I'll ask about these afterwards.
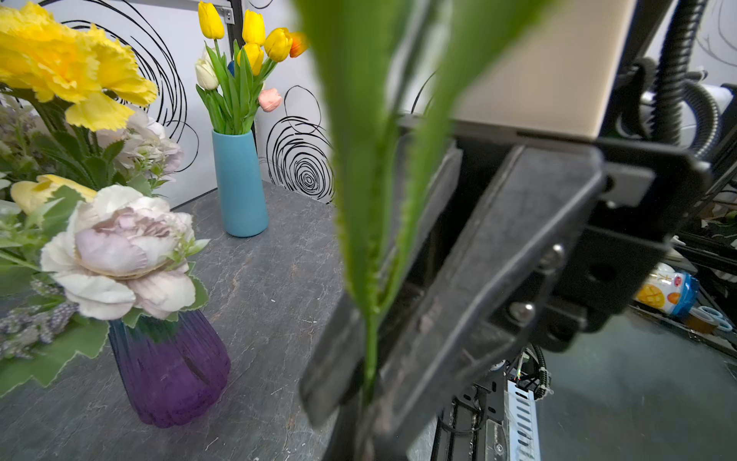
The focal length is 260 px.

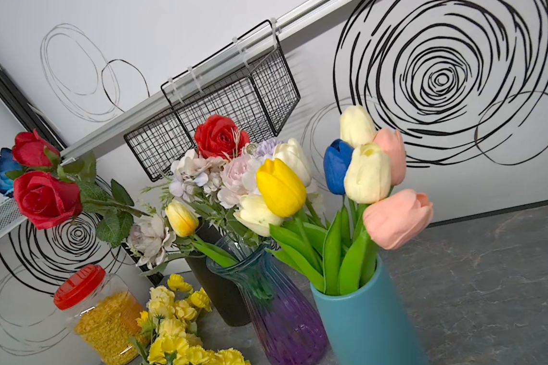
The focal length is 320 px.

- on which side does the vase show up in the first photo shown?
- left
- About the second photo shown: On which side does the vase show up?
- right
